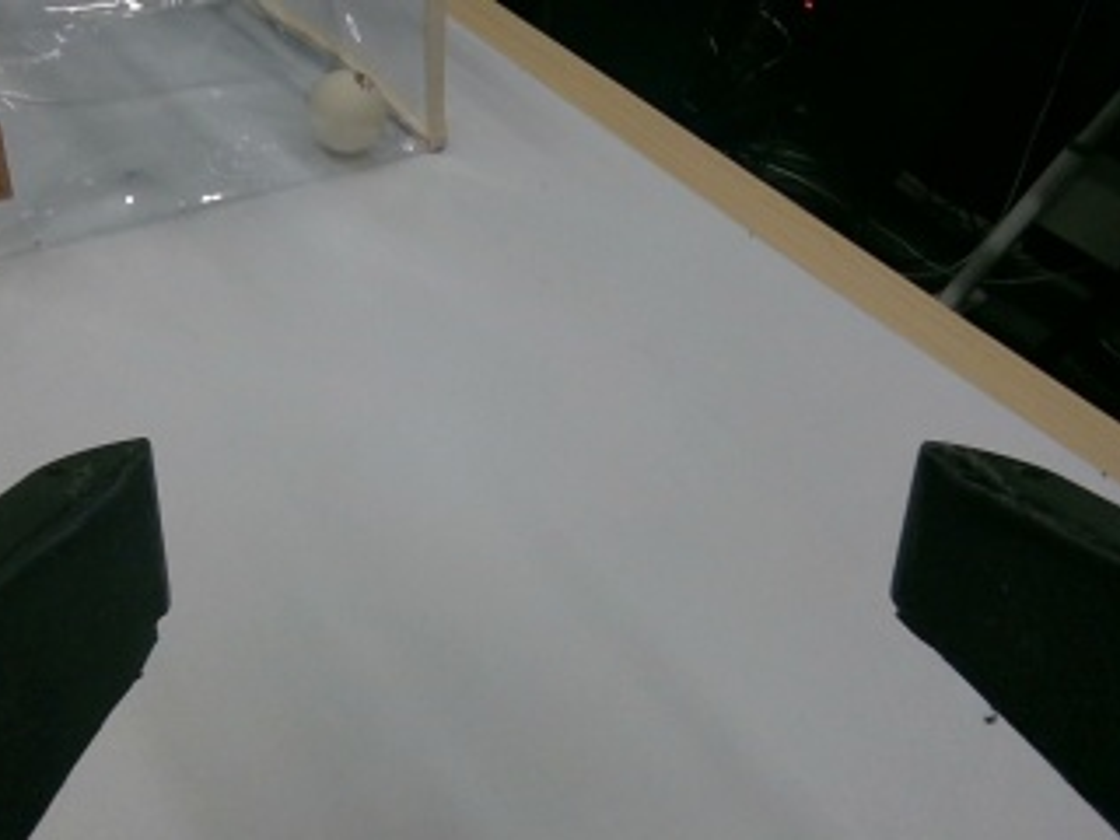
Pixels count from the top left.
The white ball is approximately 3.7 centimeters in width.
